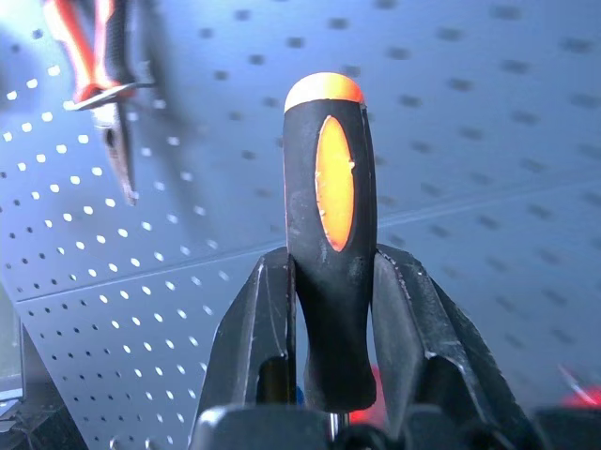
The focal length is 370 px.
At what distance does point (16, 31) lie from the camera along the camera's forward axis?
0.828 feet

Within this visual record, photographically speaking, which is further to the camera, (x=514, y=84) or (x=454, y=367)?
(x=514, y=84)

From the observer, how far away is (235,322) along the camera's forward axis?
7.2 cm

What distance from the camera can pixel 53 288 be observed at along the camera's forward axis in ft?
1.101

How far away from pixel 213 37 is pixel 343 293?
0.622 feet

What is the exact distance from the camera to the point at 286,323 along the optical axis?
0.070m

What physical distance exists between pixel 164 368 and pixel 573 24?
0.358 meters

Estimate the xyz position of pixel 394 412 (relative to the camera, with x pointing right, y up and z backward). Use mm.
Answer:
(19, -37, -73)

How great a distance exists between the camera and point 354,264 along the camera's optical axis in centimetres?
9.0

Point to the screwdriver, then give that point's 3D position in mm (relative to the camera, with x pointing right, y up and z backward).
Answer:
(329,216), at (7, 3, -89)

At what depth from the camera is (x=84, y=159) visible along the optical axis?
0.270m

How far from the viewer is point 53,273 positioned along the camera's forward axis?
329mm

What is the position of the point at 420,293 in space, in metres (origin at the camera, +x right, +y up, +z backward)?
(0.024, -0.013, -0.075)

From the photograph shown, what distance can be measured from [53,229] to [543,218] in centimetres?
35.6

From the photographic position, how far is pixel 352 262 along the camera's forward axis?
9.0 cm

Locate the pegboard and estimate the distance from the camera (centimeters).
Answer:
[488,141], 19.5 centimeters

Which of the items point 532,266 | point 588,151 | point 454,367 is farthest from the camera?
point 532,266

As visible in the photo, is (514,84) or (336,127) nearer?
(336,127)

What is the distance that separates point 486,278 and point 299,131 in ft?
0.590
